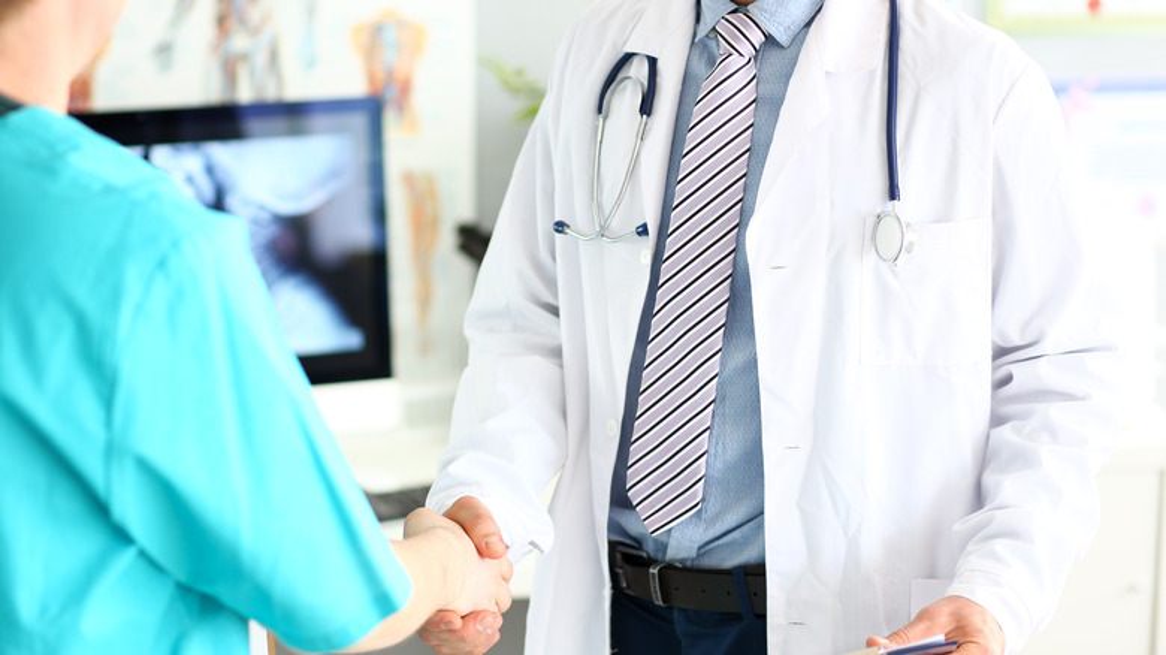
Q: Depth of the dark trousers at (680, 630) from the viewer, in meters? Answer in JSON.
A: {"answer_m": 1.699}
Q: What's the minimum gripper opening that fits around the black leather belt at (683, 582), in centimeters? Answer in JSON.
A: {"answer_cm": 3.5}
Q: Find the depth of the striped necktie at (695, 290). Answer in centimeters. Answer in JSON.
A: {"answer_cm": 166.6}
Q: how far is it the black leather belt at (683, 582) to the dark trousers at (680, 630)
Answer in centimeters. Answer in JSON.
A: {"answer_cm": 5.2}
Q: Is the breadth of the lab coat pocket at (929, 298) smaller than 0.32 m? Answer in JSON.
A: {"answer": true}
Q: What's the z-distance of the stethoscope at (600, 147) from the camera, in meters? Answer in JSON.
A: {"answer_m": 1.742}
